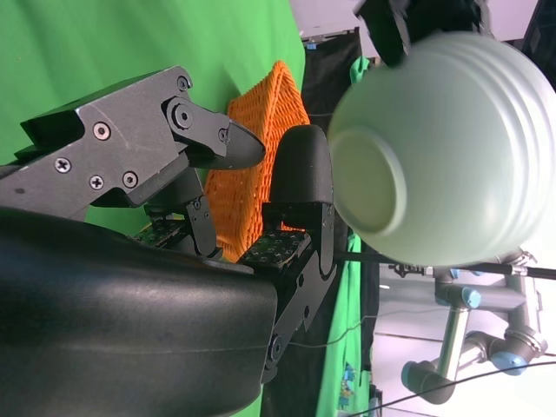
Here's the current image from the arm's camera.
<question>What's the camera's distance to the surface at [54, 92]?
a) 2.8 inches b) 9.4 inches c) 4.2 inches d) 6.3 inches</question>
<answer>b</answer>
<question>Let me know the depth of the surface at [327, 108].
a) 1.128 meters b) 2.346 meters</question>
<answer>a</answer>
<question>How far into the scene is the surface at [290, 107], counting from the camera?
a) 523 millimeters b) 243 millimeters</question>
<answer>a</answer>
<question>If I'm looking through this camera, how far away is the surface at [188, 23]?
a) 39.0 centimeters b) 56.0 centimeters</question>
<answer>a</answer>
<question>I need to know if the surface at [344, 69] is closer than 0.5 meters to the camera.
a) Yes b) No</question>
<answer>b</answer>
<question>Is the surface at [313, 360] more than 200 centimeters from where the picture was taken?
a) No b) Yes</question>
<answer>a</answer>
